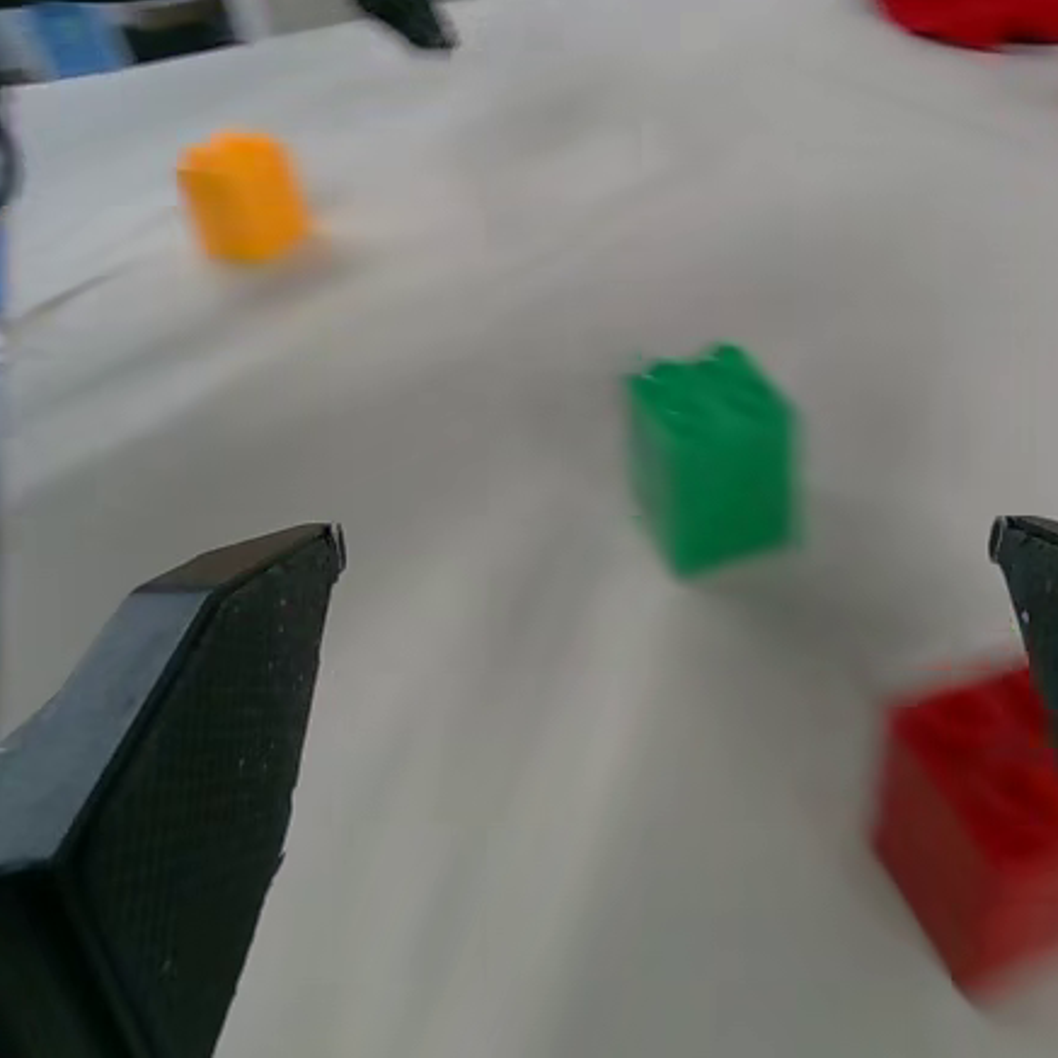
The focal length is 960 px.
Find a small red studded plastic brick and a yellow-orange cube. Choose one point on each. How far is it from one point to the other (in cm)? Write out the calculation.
Small red studded plastic brick: pixel (976, 834), depth ≈ 12.7 cm
Yellow-orange cube: pixel (240, 187), depth ≈ 34.7 cm
Offset across the image ≈ 24.2 cm
Depth offset = 34.7 − 12.7 = 22.0 cm
Straight-line distance = √(offset across the image² + depth offset²) = √(24.2² + 22.0²) = 32.7 cm
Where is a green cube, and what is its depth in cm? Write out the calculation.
Location: (715, 434)
Opposite edges: (691, 360), (740, 555)
Size in the image = √((740 − 691)² + (555 − 360)²) = 201 px
Real size ≈ 4.6 cm
Distance = focal length × real size ÷ size in the image = 960 × 4.6 ÷ 201 = 22.0 cm
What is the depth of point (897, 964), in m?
0.149
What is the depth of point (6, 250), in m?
0.412
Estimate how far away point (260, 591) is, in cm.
7.8
